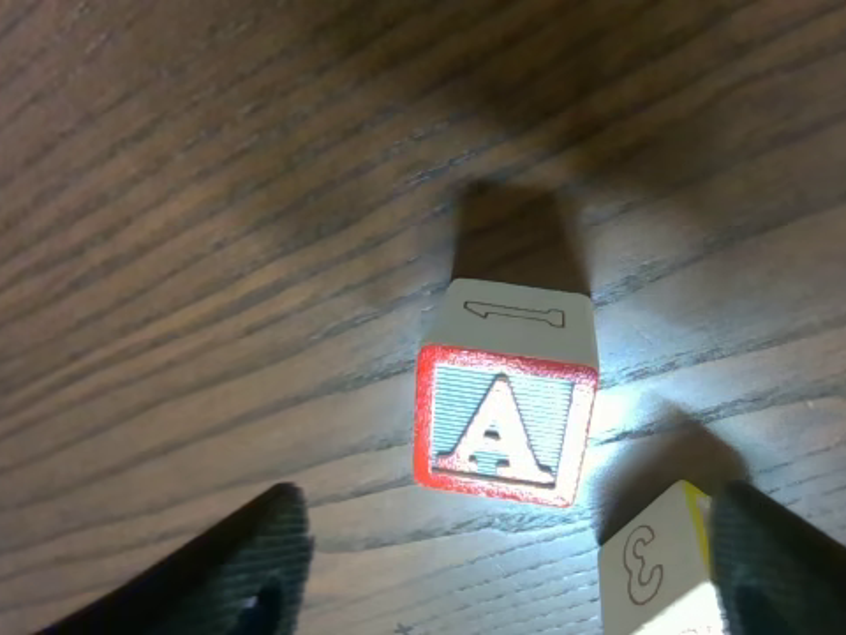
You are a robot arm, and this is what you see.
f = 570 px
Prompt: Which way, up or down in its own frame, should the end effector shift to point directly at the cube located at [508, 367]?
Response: Up.

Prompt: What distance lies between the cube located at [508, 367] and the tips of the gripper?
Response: 0.027 m.

